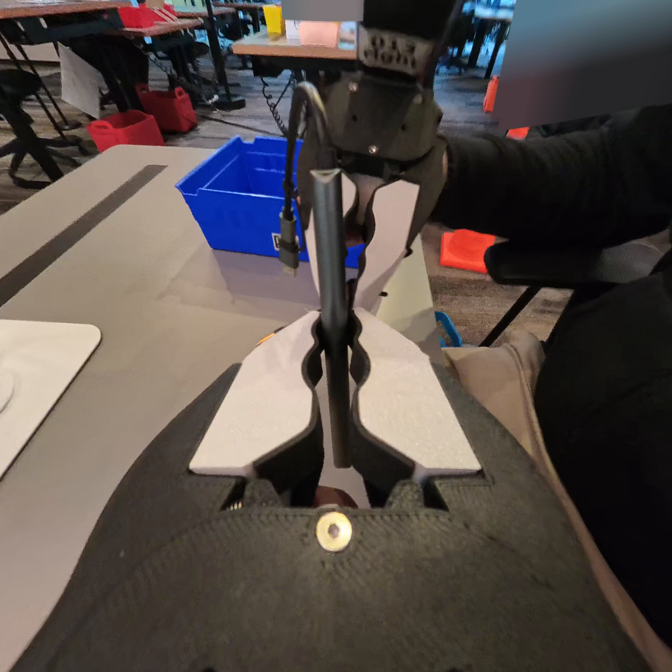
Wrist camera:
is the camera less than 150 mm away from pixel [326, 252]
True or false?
true

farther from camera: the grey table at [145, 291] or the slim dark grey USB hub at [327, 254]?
the grey table

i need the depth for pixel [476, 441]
69 mm

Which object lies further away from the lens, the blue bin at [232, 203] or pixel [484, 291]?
pixel [484, 291]

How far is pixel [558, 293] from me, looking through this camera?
1473 mm

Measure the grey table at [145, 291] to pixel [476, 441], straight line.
454 mm

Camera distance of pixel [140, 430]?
275 mm

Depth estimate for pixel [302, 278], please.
419 mm

